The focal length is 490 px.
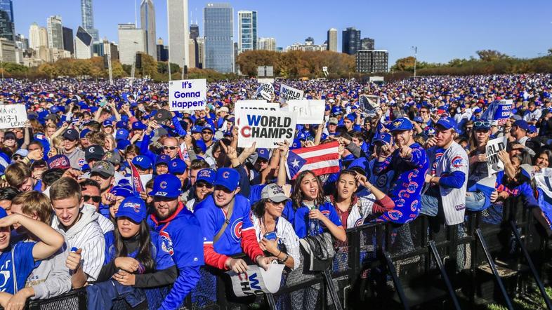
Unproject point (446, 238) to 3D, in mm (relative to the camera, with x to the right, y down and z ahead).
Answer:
(1964, 968, 5672)

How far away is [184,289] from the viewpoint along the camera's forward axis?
387 cm

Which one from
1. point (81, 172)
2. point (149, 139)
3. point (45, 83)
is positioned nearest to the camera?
point (81, 172)

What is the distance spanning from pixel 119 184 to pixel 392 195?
3089 mm

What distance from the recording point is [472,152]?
22.2 feet

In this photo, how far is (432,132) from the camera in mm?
9977

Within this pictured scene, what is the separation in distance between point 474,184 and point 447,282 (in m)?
1.31

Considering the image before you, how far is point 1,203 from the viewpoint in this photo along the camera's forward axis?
4.86 metres

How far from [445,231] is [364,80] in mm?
56602

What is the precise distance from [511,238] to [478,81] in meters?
54.0

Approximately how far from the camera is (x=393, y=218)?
5141 millimetres

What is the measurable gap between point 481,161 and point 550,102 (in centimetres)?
1509

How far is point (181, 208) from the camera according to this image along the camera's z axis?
167 inches

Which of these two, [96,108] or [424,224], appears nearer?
[424,224]

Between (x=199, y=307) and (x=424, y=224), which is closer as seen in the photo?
(x=199, y=307)

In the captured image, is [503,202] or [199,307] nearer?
[199,307]

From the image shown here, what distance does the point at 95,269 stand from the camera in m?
3.86

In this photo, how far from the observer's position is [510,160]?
6.78 m

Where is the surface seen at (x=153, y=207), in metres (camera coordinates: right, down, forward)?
(-1.27, 0.54, 5.09)

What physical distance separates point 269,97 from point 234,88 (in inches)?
1419

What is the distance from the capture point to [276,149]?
7316 mm

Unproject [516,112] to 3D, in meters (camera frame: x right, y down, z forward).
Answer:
(8.33, -1.47, 17.03)

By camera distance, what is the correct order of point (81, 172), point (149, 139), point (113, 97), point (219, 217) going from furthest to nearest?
point (113, 97) > point (149, 139) > point (81, 172) > point (219, 217)
